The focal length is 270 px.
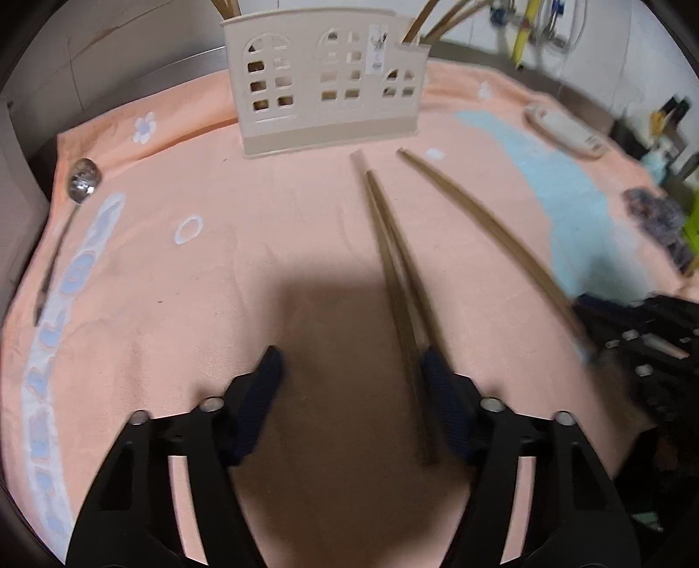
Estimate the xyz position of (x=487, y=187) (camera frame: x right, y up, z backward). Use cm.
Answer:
(12.4, 8.7, -21.2)

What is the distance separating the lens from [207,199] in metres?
0.192

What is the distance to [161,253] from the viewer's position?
15.9cm

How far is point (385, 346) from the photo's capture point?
12.7cm

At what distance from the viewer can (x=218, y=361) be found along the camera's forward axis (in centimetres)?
11.9

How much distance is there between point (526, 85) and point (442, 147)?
403mm

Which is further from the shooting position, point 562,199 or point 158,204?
point 562,199

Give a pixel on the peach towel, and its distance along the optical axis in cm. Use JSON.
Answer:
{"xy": [218, 283], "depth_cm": 14.6}

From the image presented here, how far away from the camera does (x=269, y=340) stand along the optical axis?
0.418 feet

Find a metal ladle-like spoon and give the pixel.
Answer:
(83, 179)

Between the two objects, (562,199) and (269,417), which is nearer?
(269,417)

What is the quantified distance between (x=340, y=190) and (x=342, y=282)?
0.085 m

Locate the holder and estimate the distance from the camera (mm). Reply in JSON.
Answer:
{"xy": [323, 87], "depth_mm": 191}

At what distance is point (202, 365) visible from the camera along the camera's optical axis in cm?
11.7

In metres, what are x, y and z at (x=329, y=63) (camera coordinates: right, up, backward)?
(-0.020, 0.187, -0.173)

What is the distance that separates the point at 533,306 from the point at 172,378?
0.695ft

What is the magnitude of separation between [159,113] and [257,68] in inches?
8.02

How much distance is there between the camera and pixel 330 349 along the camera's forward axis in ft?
0.414

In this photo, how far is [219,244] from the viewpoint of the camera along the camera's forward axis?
0.536 feet

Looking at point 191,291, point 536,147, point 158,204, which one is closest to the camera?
point 191,291
